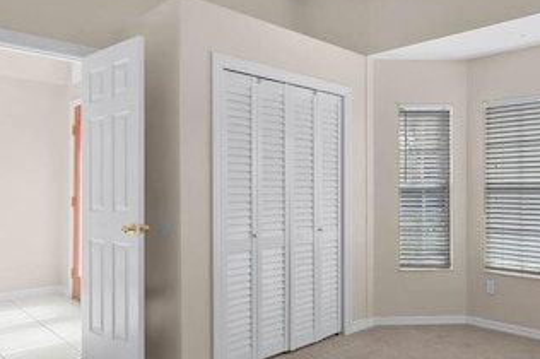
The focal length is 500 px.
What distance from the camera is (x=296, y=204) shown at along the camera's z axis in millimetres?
3819

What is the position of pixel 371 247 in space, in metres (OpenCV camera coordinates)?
(0.93, 0.61, 4.46)

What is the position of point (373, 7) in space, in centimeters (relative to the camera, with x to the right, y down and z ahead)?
(92, -150, 432)

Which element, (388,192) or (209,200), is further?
(388,192)

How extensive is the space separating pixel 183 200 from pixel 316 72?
1565 mm

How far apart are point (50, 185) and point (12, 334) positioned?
2.09 m

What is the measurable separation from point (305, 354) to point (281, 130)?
5.47 ft

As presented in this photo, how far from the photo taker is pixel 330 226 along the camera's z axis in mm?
4101

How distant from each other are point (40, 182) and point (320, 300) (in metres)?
3.66

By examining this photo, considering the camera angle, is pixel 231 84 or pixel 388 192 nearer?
pixel 231 84

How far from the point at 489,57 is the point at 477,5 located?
28.9 inches

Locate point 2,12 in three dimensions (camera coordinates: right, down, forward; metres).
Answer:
(-1.59, -1.00, 3.16)

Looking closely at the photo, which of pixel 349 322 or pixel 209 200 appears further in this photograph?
pixel 349 322

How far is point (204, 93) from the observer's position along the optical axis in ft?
10.6

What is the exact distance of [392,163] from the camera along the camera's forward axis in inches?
177

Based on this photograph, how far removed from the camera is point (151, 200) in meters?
3.39

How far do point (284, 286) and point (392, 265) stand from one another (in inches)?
49.6

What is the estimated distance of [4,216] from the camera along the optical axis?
5.66m

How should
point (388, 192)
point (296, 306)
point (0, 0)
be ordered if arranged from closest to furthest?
point (0, 0), point (296, 306), point (388, 192)

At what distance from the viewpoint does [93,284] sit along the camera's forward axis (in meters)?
3.50

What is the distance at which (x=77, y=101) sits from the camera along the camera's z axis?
5.82m

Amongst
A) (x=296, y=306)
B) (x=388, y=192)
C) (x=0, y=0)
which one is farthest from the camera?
(x=388, y=192)

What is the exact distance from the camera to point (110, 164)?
3310 millimetres
